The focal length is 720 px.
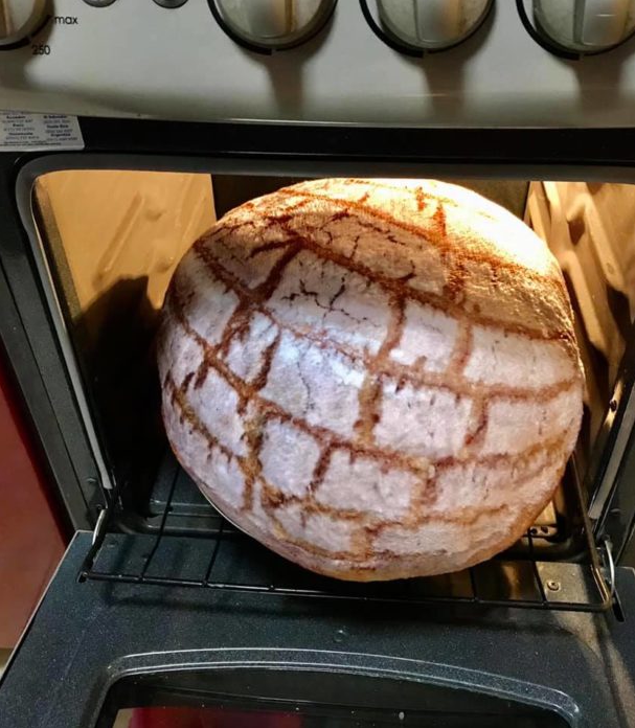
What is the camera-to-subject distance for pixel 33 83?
474 mm

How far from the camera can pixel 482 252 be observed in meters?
0.72

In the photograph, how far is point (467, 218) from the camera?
77 centimetres

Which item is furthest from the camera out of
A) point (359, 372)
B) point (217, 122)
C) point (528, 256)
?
point (528, 256)

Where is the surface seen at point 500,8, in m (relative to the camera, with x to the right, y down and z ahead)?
(0.11, -0.21, 0.43)

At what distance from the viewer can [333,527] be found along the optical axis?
26.8 inches

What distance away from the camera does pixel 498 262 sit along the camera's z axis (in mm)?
724

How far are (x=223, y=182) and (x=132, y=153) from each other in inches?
23.8

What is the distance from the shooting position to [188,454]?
75cm

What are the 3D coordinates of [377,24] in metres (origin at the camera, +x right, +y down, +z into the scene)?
(0.04, -0.21, 0.44)

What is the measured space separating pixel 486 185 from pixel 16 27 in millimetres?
818

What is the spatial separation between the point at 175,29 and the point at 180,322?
0.35 m

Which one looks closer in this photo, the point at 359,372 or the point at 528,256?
the point at 359,372

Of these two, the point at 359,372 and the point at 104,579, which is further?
the point at 104,579

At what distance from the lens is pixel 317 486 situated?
26.2 inches

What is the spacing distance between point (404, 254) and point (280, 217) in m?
0.15

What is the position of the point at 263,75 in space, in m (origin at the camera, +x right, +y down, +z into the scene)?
(-0.04, -0.19, 0.46)

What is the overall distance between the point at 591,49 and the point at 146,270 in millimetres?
681

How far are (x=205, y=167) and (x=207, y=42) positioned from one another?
0.14 m

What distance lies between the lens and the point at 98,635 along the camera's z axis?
2.50 ft

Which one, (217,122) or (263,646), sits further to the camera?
(263,646)

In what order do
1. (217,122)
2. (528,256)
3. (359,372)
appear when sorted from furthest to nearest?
(528,256) > (359,372) > (217,122)

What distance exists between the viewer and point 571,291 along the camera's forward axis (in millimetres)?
1007
